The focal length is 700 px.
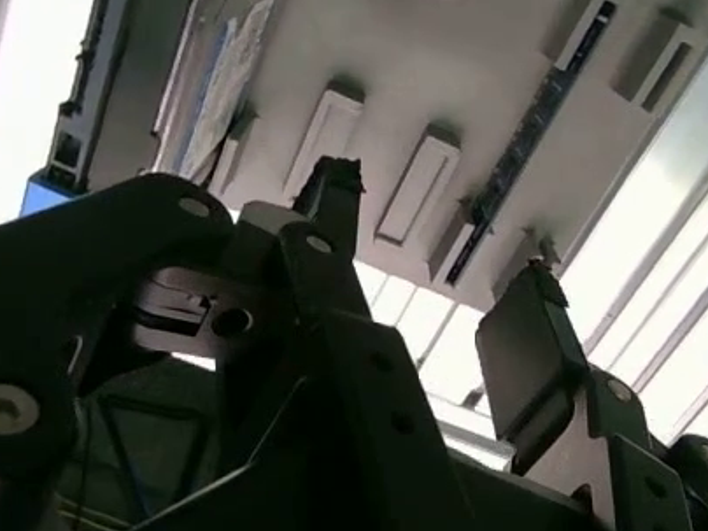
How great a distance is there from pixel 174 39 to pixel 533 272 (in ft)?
0.305

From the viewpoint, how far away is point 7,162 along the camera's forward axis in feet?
1.105

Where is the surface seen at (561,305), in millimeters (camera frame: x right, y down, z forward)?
(43, 8, 141)

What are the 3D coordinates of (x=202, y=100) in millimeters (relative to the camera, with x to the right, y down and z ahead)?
(-43, -47, 202)

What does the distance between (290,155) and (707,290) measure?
0.727 ft

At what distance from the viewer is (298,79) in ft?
0.991

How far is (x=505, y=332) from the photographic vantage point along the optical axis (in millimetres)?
145

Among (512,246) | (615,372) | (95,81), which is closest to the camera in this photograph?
(95,81)

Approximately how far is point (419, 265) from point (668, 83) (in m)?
0.135

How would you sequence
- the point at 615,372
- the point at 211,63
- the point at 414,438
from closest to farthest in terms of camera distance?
the point at 414,438 < the point at 211,63 < the point at 615,372

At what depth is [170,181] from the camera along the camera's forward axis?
0.358ft

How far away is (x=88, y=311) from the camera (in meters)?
0.082

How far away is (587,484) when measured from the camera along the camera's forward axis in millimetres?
95

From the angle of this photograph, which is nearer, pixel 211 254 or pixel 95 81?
pixel 211 254

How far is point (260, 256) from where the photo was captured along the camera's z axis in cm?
11.1

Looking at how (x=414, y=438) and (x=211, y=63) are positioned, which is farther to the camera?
(x=211, y=63)

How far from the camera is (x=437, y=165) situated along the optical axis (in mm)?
309

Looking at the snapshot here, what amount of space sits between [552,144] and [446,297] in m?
0.091

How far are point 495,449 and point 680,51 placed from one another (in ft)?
0.782

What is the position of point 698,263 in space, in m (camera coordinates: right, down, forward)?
(0.174, -0.001, 0.342)

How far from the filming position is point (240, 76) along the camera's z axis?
0.839ft

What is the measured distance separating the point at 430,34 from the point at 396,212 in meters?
0.079

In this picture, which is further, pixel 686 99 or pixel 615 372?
pixel 615 372
